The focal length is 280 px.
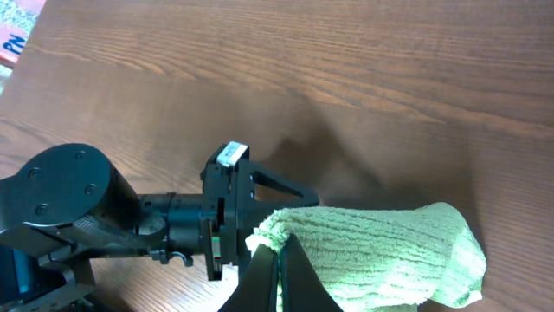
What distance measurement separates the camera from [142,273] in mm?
423

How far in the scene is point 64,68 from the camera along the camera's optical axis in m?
0.628

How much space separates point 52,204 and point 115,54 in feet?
1.658

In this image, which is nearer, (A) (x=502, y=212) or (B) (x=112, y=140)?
(A) (x=502, y=212)

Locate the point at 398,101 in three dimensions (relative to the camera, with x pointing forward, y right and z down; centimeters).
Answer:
(34.5, 15.3, -6.5)

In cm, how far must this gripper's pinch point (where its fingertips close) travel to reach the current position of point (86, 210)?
13.5

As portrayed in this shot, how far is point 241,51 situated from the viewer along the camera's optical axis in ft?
1.486

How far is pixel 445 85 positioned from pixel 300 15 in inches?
9.08

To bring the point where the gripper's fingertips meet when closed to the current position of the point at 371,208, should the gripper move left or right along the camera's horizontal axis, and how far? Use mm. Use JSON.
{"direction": "right", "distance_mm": 114}

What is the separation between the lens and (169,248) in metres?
0.234

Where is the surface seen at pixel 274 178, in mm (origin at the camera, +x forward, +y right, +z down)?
(254, 0, 22)

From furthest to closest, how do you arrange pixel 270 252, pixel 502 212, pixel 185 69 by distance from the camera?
1. pixel 185 69
2. pixel 502 212
3. pixel 270 252

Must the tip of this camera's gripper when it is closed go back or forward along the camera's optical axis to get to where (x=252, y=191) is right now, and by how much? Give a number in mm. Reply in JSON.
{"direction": "forward", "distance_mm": 138}

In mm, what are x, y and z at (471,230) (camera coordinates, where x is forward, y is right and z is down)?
(288, 204, 78)

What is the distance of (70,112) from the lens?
22.84 inches

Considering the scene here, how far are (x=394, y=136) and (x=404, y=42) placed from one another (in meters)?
0.127

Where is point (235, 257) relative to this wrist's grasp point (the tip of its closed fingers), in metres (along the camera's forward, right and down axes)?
(0.136, -0.031, 0.050)

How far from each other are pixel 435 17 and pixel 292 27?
194 millimetres

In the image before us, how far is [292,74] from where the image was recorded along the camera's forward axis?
1.342 feet

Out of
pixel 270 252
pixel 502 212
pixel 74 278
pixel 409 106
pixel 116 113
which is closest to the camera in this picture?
pixel 270 252

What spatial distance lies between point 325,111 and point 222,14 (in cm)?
27.1

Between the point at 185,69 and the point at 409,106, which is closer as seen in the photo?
the point at 409,106

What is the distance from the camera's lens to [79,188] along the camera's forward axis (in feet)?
0.571

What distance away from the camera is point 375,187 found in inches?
13.06

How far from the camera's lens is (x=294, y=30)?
42.5 centimetres

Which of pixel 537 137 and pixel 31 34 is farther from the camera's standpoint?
pixel 31 34

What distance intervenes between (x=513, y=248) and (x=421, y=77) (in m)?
0.206
